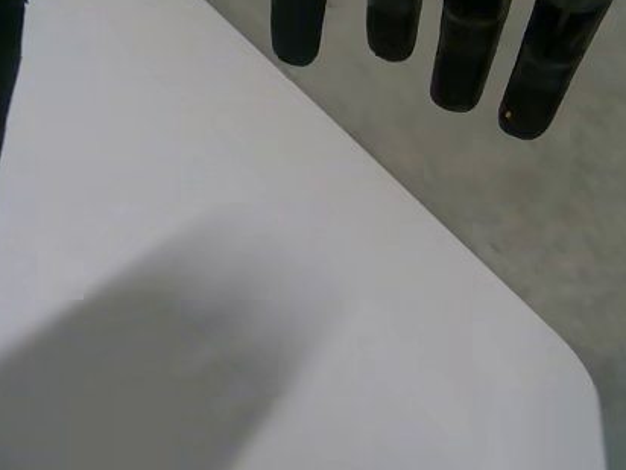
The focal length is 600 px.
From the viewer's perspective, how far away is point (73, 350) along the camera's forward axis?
27.5cm

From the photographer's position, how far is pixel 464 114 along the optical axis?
1.831 feet

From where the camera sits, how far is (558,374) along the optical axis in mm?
545

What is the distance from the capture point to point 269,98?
1.769 ft

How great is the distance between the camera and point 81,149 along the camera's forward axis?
0.35 m

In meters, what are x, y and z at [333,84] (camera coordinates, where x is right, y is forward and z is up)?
(0.019, 0.587, 0.144)

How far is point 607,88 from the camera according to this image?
514 mm

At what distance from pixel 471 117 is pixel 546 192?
96 millimetres

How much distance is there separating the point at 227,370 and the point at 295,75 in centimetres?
35.2

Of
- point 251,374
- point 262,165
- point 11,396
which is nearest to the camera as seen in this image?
point 11,396

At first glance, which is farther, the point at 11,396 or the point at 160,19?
the point at 160,19

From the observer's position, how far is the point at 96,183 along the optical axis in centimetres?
33.9

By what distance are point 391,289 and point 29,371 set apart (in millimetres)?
289

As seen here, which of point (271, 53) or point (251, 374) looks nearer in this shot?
point (251, 374)

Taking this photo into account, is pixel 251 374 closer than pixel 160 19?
Yes

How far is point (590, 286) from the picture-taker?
1.896 ft

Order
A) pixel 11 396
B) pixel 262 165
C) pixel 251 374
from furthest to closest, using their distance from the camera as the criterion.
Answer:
pixel 262 165, pixel 251 374, pixel 11 396

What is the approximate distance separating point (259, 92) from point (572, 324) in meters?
0.37

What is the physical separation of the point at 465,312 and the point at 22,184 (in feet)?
1.21

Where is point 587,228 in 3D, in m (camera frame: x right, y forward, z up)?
(0.248, 0.560, 0.005)

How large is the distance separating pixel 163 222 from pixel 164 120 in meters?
0.09

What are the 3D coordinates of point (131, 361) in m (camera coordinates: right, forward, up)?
(-0.092, 0.294, -0.064)

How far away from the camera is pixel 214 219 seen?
389 millimetres
